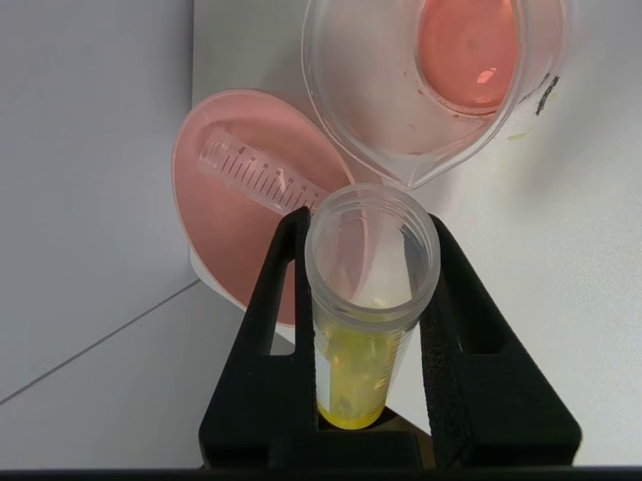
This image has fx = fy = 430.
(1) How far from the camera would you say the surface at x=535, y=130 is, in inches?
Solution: About 9 inches.
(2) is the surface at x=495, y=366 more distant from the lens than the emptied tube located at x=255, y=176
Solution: No.
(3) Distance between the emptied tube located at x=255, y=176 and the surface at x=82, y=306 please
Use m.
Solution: About 0.20 metres.
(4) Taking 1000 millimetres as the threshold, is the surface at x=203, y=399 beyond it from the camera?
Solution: No.
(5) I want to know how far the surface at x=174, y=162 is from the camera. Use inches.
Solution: About 11 inches.
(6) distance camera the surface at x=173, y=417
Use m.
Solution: About 0.56 metres.
